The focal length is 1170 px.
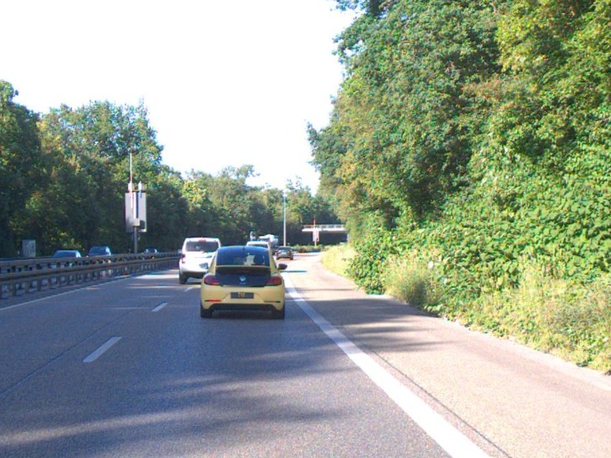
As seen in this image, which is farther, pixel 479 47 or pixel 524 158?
pixel 479 47

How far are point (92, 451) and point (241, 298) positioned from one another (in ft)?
46.8

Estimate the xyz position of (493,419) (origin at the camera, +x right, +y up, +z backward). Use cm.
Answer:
(168, -163, -1051)

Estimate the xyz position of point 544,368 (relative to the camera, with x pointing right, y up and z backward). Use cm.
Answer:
(297, -166, -1464)

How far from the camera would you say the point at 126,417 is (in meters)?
10.1

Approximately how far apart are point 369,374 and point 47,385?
386cm

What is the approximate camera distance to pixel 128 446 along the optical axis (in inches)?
344

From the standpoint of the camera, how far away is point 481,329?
21441 mm

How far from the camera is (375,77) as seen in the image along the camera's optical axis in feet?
163

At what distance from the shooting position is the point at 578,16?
96.9 feet

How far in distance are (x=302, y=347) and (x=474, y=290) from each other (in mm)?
8276

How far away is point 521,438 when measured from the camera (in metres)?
9.50

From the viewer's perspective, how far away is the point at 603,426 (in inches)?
401

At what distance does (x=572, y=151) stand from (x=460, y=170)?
730 inches

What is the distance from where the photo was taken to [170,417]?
33.6ft

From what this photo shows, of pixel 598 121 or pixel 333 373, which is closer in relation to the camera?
pixel 333 373

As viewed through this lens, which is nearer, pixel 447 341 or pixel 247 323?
pixel 447 341

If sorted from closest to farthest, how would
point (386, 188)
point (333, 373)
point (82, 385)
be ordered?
point (82, 385), point (333, 373), point (386, 188)

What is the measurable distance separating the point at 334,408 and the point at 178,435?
219cm

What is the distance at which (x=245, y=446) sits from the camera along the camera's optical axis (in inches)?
353

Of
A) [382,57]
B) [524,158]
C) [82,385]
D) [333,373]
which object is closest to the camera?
[82,385]

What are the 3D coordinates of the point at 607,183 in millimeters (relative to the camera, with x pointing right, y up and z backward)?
(6876, 989, -26954)

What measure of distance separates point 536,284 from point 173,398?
11.1 metres
